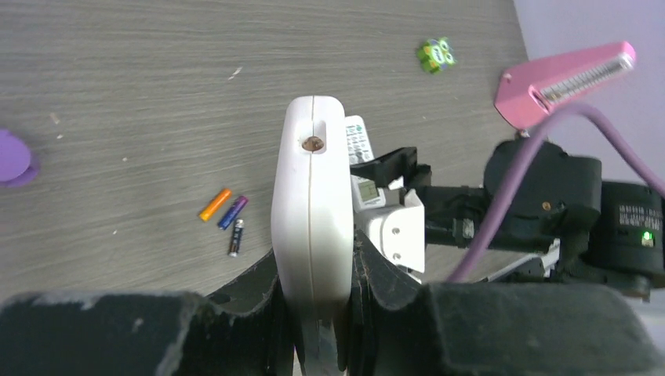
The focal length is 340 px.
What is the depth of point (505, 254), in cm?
61.9
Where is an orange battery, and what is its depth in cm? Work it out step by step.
Pixel: (206, 215)
Edges: (201, 219), (229, 189)
Apparent span = √((229 - 201)² + (219 - 189)²) = 41 px
Actual span ≈ 4.4 cm
Distance = focal length · actual span / apparent span = 340 · 4.4 / 41 = 36.5 cm
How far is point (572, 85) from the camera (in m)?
0.586
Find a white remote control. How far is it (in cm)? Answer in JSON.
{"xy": [368, 195], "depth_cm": 45.8}
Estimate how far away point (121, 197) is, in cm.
33.4
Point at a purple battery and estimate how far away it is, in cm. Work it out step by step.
Pixel: (227, 219)
Edges: (220, 229), (244, 197)
Apparent span = √((244 - 220)² + (229 - 197)²) = 40 px
Actual span ≈ 4.4 cm
Distance = focal length · actual span / apparent span = 340 · 4.4 / 40 = 37.4 cm
